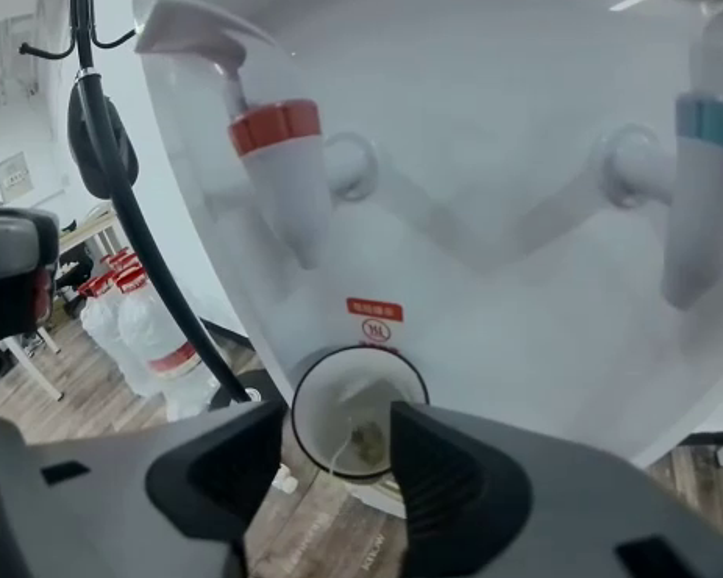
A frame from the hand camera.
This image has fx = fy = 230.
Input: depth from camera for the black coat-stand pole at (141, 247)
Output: 35.8 centimetres.
